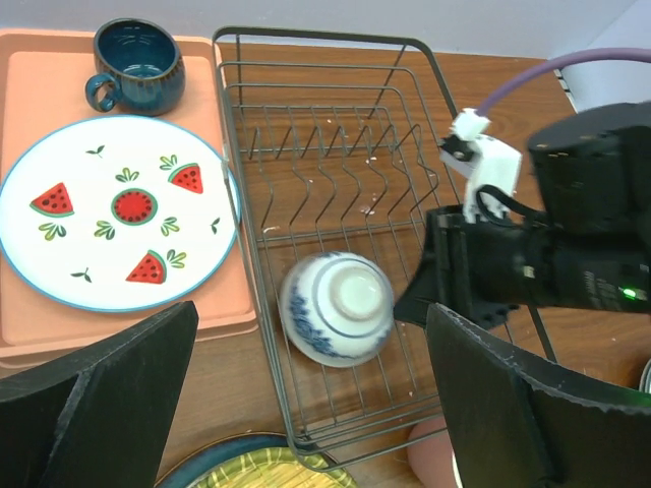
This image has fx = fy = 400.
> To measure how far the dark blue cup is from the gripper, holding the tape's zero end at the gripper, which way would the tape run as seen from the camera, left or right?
left
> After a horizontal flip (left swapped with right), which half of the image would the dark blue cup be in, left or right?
right
